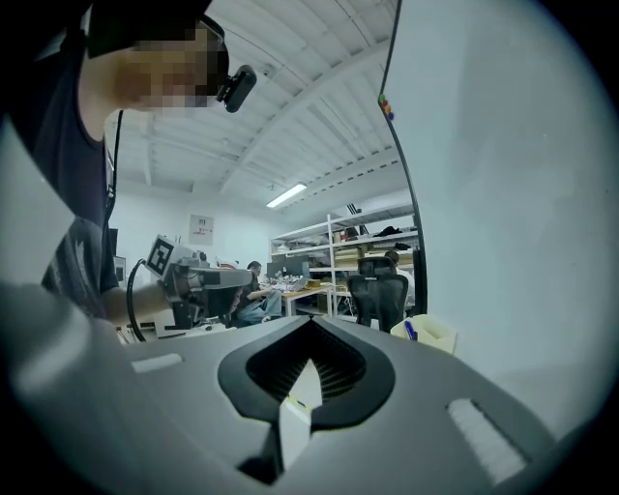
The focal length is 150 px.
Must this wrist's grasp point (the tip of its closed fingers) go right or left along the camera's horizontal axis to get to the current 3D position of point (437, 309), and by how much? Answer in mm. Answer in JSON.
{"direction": "right", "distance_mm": 299}

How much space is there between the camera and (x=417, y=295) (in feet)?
1.11

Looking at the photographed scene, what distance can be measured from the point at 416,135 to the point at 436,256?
0.30 m

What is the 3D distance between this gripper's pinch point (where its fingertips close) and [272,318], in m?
1.49

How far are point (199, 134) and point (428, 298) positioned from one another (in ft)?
8.68

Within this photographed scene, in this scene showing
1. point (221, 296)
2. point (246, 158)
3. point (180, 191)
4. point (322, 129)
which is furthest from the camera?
point (180, 191)

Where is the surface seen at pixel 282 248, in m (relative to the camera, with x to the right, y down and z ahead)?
(-0.690, 0.070, 3.494)

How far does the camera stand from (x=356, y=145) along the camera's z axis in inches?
75.08

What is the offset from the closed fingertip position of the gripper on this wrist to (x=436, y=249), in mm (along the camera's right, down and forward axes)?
(292, -44, 166)

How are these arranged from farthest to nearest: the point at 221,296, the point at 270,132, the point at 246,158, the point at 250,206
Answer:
1. the point at 250,206
2. the point at 246,158
3. the point at 270,132
4. the point at 221,296

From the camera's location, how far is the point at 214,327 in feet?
6.86

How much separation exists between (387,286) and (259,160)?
251.1 cm

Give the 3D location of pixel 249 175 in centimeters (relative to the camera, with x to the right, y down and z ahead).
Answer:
(-115.5, -131.1, 243.7)

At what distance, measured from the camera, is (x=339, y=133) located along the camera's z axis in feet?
5.54

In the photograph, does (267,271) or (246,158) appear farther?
(267,271)

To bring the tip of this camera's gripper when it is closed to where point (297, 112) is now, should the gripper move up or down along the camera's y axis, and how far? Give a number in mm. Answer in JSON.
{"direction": "up", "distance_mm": 1428}

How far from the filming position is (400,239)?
6.317 feet

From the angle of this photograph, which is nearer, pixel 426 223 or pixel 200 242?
pixel 426 223

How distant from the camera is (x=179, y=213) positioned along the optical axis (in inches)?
83.23

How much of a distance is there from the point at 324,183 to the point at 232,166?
67.86 inches

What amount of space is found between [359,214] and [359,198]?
0.88m

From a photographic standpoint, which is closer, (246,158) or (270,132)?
(270,132)

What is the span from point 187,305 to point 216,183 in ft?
10.82

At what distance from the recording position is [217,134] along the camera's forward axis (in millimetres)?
1475

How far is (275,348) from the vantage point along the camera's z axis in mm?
72

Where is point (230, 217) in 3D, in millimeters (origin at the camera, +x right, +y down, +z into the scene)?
(-1708, -615, 2834)

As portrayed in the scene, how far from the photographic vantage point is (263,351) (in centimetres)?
6.7
